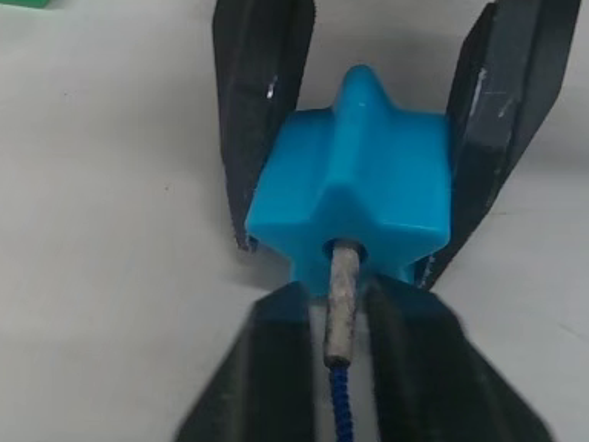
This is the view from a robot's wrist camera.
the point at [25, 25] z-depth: 17.2 centimeters
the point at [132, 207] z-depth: 12.9 centimeters
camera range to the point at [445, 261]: 10.8 centimeters
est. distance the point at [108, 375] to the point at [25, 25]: 11.4 centimeters
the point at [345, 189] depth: 9.3 centimeters
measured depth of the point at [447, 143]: 10.8 centimeters
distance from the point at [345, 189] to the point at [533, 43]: 4.2 centimeters
